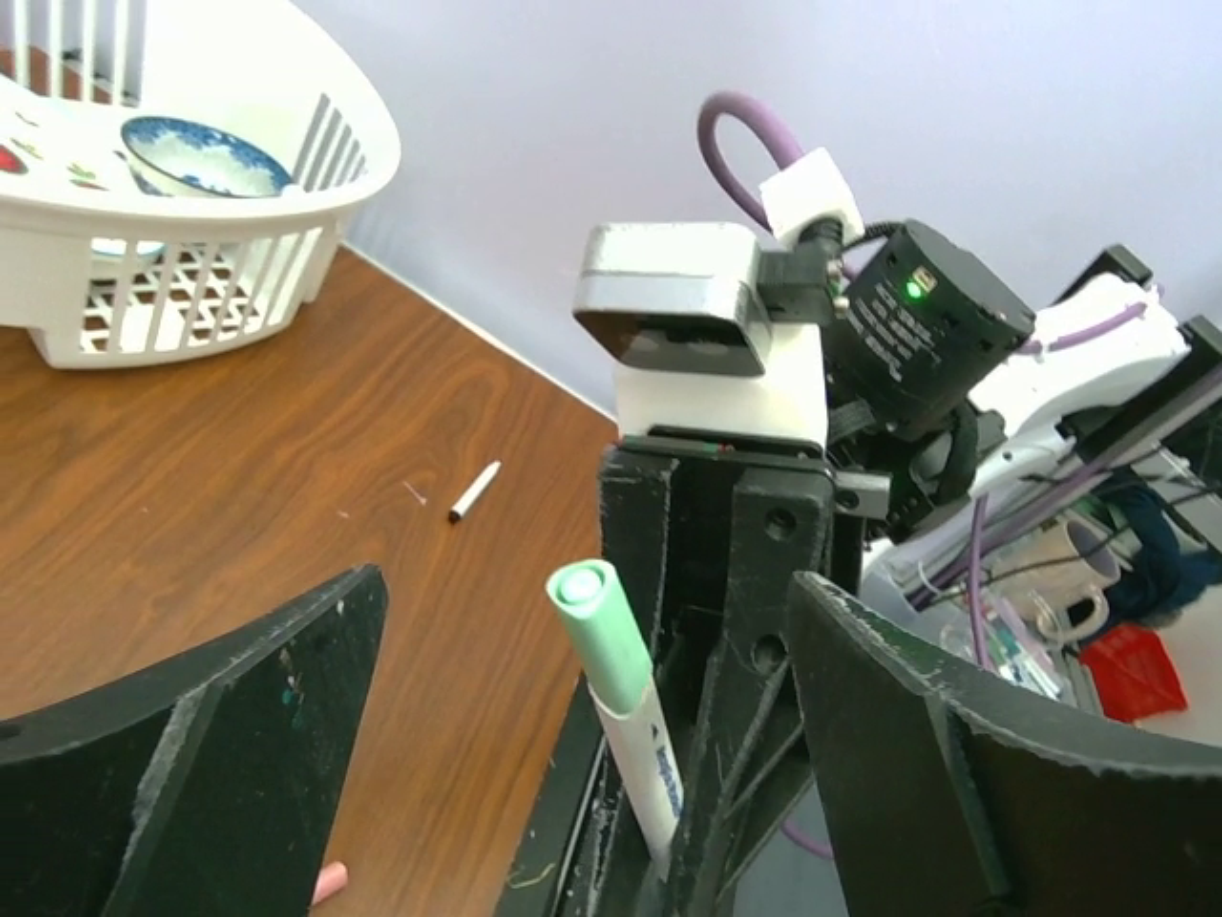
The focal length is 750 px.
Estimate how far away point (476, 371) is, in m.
0.708
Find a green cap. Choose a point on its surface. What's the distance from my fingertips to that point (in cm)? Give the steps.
Where the fingertips would meet: pixel (581, 588), depth ≈ 14.8 cm
Green cap: pixel (587, 597), depth ≈ 12.4 cm
Forward = object depth - fingertip depth = 12.4 - 14.8 = -2.4 cm
Right of the fingertips ≈ 0.2 cm
Down from the fingertips ≈ -0.2 cm
Total distance = √(forward² + right² + down²) = √((-2.4)² + 0.2² + (-0.2)²) = 2.4 cm
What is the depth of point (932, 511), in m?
0.304
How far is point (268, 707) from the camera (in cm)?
9.9
